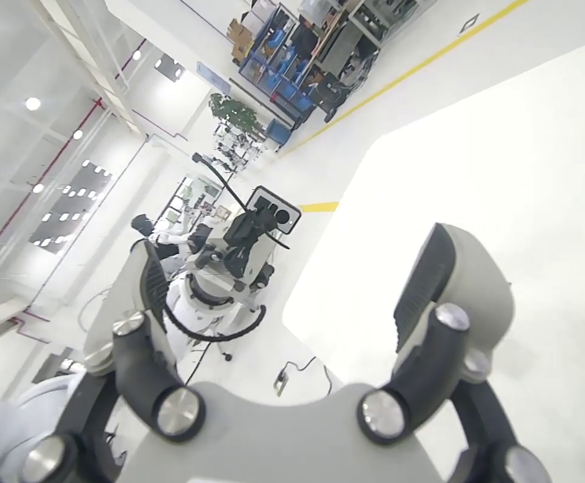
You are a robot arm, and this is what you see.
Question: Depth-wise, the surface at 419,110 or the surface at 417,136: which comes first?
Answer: surface at 417,136

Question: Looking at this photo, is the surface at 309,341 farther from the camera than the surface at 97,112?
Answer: no

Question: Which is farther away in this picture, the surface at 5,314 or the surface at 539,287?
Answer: surface at 5,314

